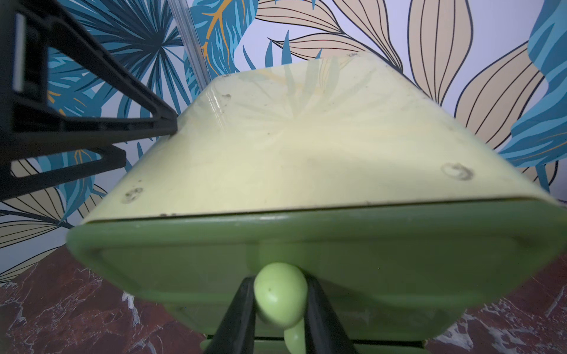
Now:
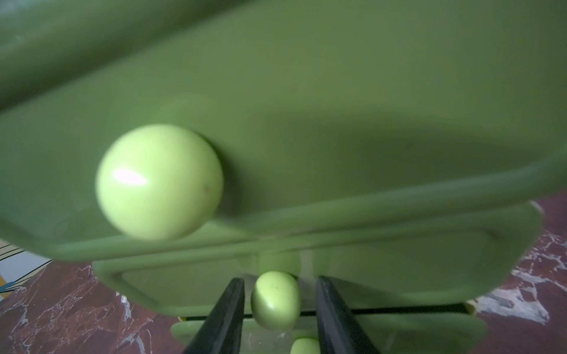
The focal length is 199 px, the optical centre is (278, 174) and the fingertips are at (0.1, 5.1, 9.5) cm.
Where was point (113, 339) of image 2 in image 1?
[123, 342]
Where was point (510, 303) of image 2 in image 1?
[450, 333]
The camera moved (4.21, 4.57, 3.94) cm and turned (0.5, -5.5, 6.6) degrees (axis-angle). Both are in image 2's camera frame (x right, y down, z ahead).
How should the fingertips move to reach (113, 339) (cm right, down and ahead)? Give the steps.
Same point in image 1: (123, 342)
Lens distortion: small
With the camera's turn undone = (123, 342) rotated by (-0.5, 5.5, -6.6) degrees = (169, 349)
Shift in x = 169 - 113 = 56 px
Pixels from centre = 169 - 278 = -109 px
Depth = (focal length · move right - pixels from centre · move ahead) / shift = (199 · 4.21 - (-109) · 3.94) / 56 = (837.79 - (-429.46)) / 56 = 1267.25 / 56 = 22.6 cm
Right of the camera ≈ -18.8 cm
Down from the camera ≈ 17.5 cm
Offset = (right, down, depth) - fingertips = (-18.8, 17.5, 22.6) - (0.1, 5.1, 9.5) = (-18.9, 12.4, 13.1) cm
Between the fingers? no
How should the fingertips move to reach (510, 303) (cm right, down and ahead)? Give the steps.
Same point in image 1: (450, 333)
Lens distortion: small, but non-square pixels can throw off triangulation
Depth ≈ 15.1 cm
Right of the camera ≈ 17.6 cm
Down from the camera ≈ 9.1 cm
Offset = (right, down, depth) - fingertips = (17.6, 9.1, 15.1) - (0.1, 5.1, 9.5) = (17.5, 4.0, 5.6) cm
Between the fingers? no
